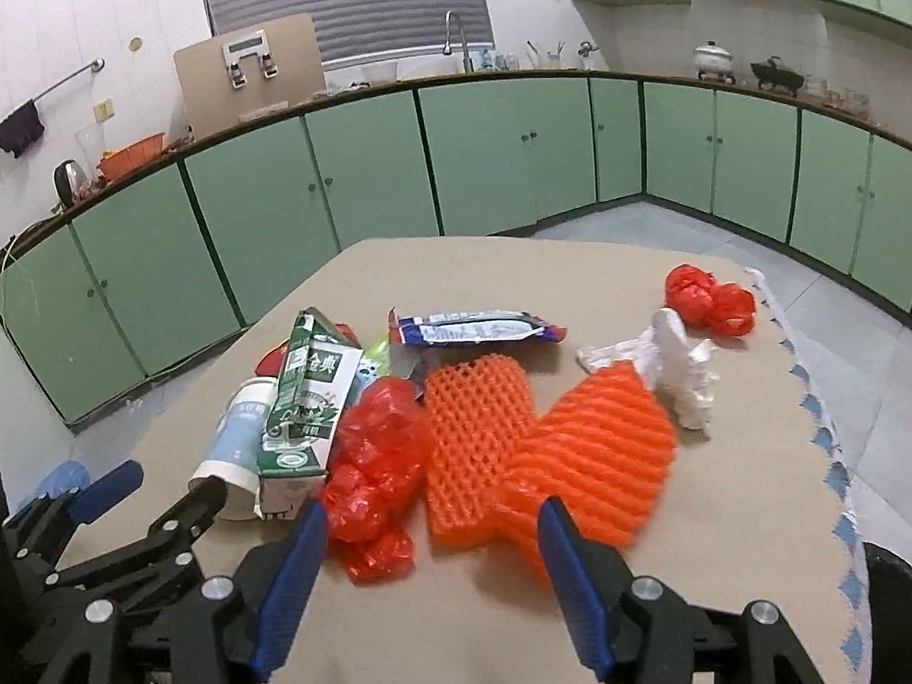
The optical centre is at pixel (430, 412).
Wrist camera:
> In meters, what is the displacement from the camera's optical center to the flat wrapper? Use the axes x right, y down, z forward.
(0.032, -0.055, 0.320)
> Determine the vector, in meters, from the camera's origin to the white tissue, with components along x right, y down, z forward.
(0.149, -0.019, 0.235)
